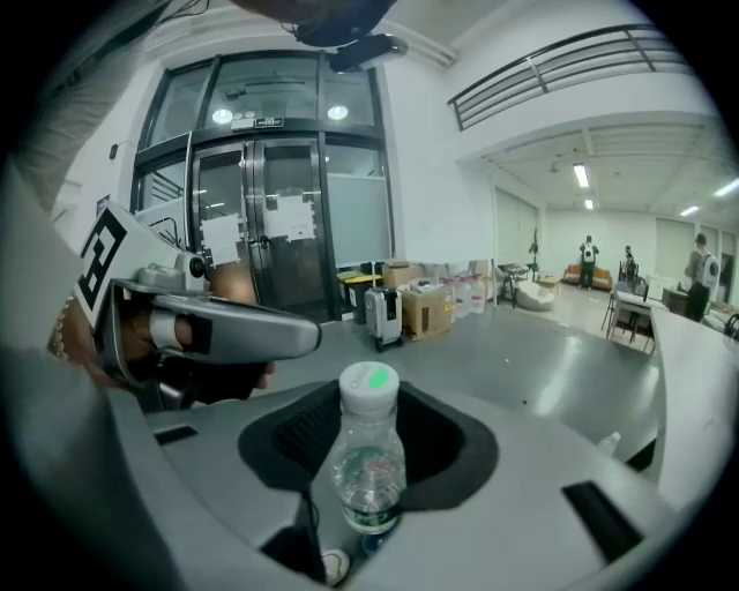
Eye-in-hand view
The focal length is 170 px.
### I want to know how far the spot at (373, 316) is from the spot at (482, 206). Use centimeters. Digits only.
310

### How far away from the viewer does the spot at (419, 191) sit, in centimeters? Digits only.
216

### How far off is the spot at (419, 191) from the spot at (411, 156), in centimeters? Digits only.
52

